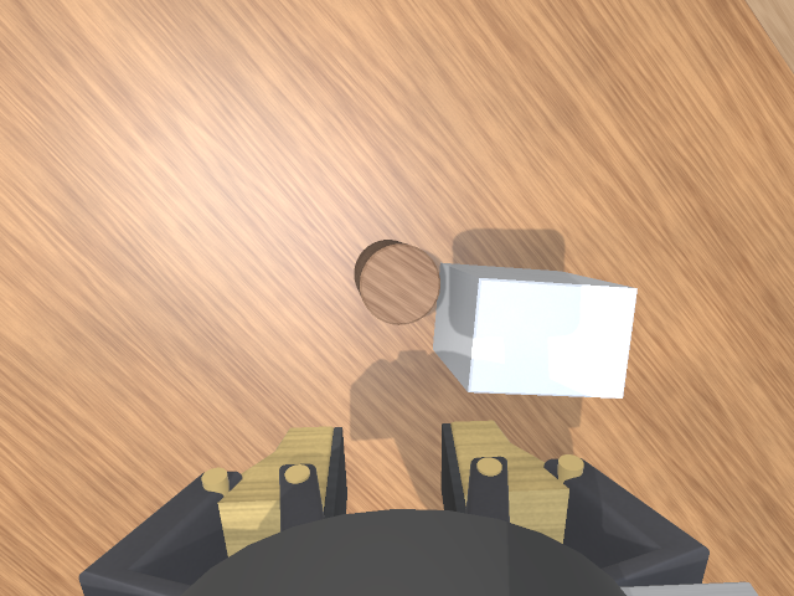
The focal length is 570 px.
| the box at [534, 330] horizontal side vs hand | right |
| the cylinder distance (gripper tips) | 0.117 meters |
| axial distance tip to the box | 0.092 meters |
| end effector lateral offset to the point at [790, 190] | right: 0.217 meters |
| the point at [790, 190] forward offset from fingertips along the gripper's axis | 0.195 meters |
